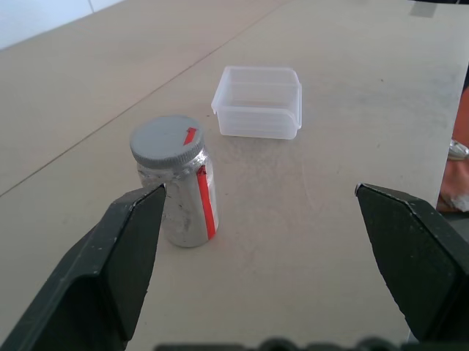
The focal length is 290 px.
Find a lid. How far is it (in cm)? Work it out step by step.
Pixel: (166, 142)
Edges: (130, 147), (202, 137)
Apparent size = √((202 − 130)² + (147 − 137)²) = 73 px
Actual size ≈ 4.6 cm
Distance = focal length × actual size / apparent size = 290 × 4.6 / 73 = 18.3 cm
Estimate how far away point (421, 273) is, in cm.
6.9
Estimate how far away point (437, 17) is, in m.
0.592
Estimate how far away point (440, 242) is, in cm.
6.4
